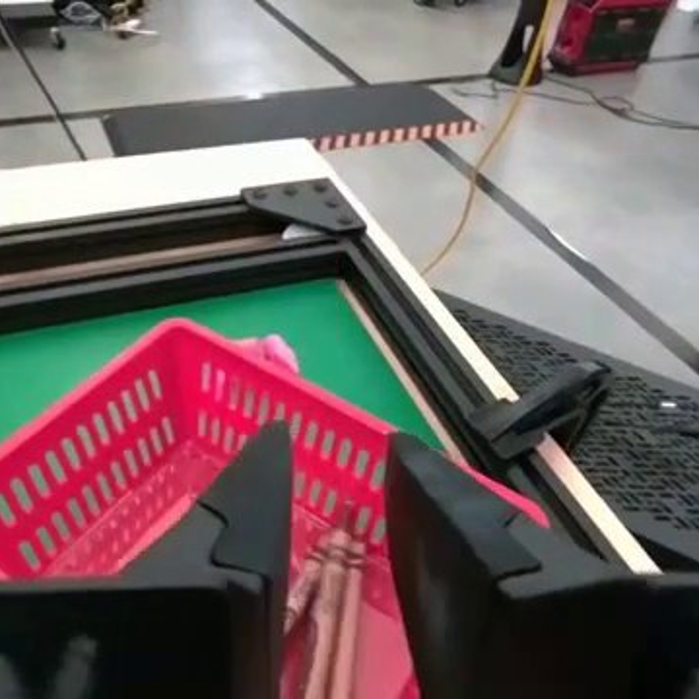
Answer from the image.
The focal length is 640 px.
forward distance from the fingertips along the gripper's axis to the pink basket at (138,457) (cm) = 11.1
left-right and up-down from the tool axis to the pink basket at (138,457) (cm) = left: 6.3, down: 6.3
